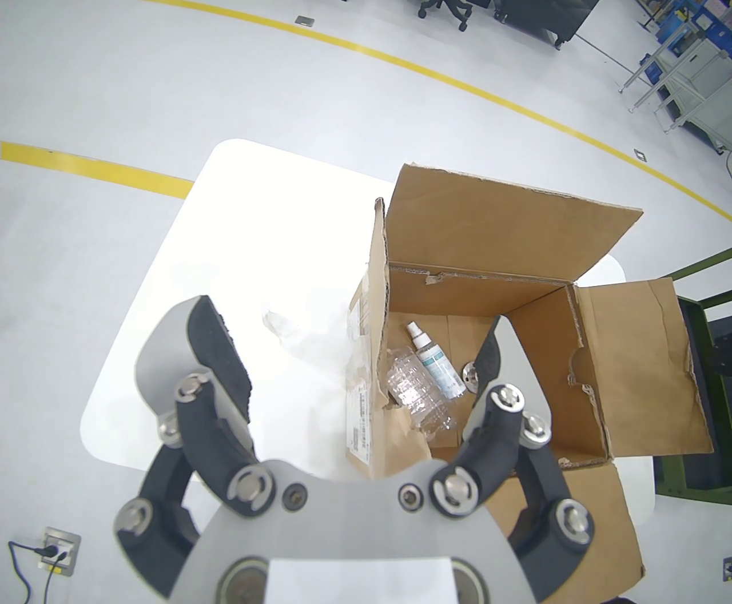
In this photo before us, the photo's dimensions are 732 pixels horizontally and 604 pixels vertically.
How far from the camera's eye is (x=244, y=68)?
1.46 m

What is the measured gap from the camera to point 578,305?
37.5 cm

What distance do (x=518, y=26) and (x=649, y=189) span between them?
6.667ft

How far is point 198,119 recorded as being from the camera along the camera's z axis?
1.28m

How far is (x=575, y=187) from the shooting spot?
5.924ft

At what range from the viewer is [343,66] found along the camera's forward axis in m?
1.65

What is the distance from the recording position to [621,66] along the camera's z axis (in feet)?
9.28

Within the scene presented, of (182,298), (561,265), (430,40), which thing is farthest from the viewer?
(430,40)

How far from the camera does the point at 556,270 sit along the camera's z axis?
365mm

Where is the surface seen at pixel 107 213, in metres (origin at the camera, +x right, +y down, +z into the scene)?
(-0.998, -0.366, 1.037)

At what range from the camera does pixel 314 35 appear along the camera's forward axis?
1691mm

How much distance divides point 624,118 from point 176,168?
3.84 metres

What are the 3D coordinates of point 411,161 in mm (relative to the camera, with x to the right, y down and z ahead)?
(310, -801, 1503)

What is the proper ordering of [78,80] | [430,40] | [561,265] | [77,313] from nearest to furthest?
[561,265] < [77,313] < [78,80] < [430,40]

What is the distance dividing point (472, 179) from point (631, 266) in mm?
2232

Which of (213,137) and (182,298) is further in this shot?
(213,137)

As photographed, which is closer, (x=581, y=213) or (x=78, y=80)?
(x=581, y=213)

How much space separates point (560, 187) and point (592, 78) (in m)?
2.02

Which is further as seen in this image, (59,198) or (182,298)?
(59,198)

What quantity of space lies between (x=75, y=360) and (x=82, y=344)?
5.8 cm

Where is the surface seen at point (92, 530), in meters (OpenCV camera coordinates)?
(-0.775, 0.663, 0.707)

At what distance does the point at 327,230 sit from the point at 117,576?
3.737 ft

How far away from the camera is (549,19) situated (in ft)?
7.56
